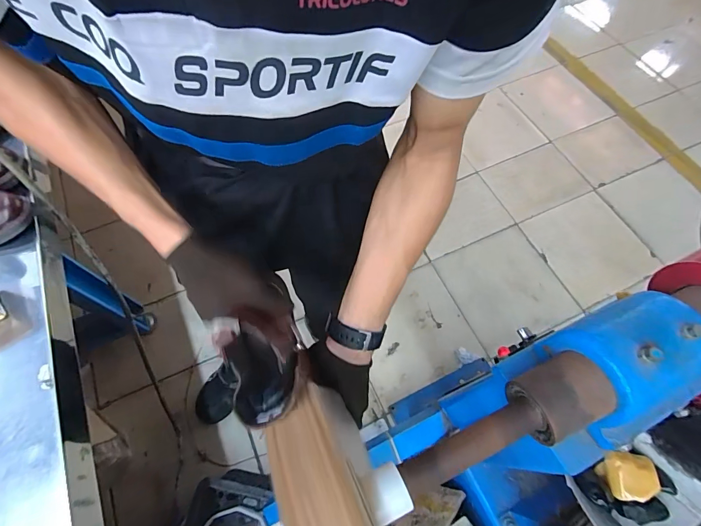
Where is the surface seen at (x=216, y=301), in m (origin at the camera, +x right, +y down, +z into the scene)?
(-0.126, 0.036, 0.345)

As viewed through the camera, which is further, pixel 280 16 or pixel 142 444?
pixel 142 444

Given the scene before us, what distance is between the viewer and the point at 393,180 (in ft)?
1.28

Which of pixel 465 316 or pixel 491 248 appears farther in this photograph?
pixel 491 248

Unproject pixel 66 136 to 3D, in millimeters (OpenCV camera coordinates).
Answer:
(-242, -108, 311)

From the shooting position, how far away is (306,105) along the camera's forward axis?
24.3 cm

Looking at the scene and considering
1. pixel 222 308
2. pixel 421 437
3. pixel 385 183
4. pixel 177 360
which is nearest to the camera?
pixel 222 308

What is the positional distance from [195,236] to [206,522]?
791mm

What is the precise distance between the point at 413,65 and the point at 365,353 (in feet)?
1.00

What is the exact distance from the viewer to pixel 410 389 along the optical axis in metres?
1.18

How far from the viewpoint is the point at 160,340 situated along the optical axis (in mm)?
1217

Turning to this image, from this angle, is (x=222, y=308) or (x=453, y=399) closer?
(x=222, y=308)

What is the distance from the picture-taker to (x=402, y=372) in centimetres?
120.7

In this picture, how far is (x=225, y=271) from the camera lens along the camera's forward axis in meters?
0.35

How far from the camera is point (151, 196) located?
34.1cm

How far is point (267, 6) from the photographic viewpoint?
0.18 m

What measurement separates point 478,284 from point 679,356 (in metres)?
0.98

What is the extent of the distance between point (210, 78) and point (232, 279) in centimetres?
18.7

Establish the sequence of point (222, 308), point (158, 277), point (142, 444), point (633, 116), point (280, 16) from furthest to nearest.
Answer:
1. point (633, 116)
2. point (158, 277)
3. point (142, 444)
4. point (222, 308)
5. point (280, 16)

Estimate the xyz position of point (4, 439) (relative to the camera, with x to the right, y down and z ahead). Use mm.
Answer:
(-411, 210, 435)

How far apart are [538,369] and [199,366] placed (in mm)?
1079

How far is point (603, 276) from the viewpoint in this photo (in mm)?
1361

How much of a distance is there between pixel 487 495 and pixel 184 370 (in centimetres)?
93.6
